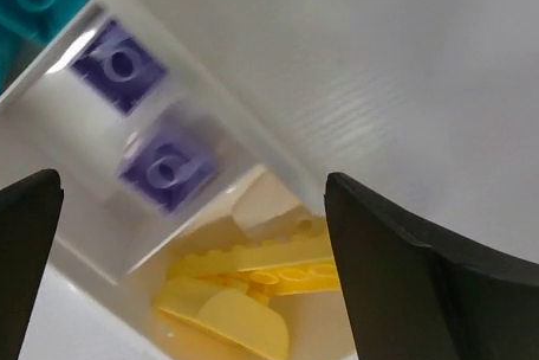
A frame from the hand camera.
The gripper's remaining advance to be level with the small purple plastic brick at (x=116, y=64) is 5.6 centimeters.
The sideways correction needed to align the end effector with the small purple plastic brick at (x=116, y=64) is 3.2 centimeters left.
